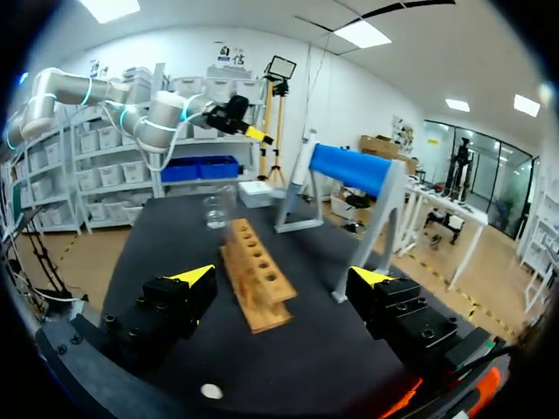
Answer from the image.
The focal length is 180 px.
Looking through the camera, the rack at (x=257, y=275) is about 10 inches away.
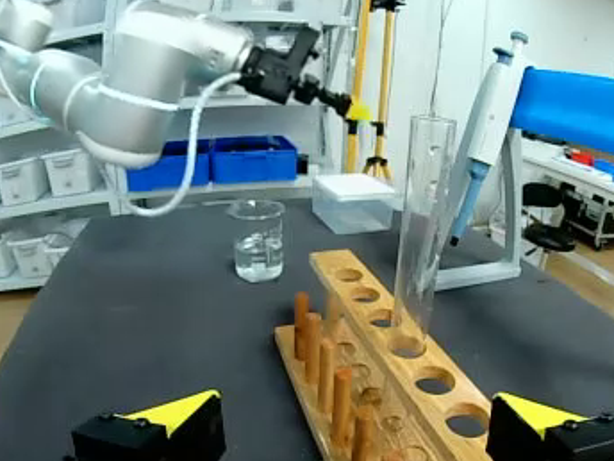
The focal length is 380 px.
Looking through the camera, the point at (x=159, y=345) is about 13 inches away.
